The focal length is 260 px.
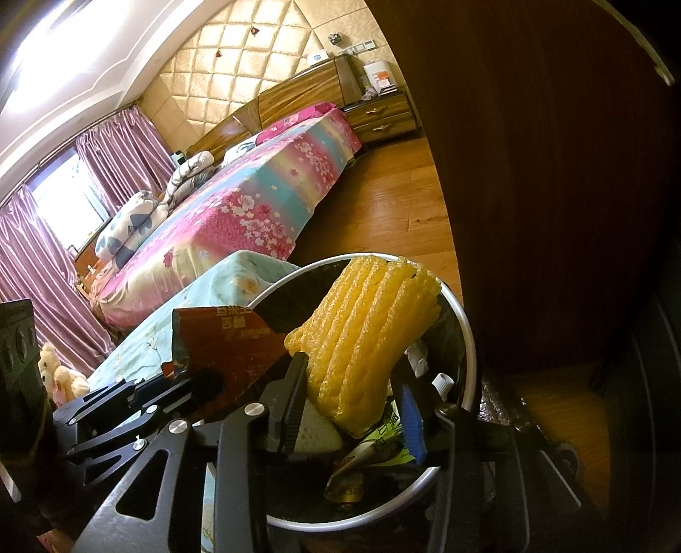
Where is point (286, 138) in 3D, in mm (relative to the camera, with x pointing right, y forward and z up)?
(-329, 1267, 854)

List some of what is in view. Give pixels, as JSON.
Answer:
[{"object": "bin", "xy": [468, 340]}, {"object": "yellow foam fruit net", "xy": [362, 340]}]

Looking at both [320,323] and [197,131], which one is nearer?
[320,323]

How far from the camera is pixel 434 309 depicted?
0.115 meters

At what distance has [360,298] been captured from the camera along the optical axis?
0.116 m

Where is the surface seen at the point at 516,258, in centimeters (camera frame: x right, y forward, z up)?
(25.8, 33.9, 5.2)

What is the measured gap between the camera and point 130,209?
1.263 meters

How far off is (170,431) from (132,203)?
76.23 inches

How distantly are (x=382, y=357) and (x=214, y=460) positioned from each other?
74 millimetres

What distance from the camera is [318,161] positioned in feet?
4.237

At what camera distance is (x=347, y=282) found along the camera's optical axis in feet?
0.418

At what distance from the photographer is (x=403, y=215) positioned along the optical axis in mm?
1147

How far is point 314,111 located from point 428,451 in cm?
205.7

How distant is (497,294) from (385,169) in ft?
4.677

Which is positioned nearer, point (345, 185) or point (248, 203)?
point (248, 203)

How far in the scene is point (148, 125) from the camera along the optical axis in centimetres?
201.8

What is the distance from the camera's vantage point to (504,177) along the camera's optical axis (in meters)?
0.269

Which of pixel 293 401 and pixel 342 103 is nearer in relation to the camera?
pixel 293 401
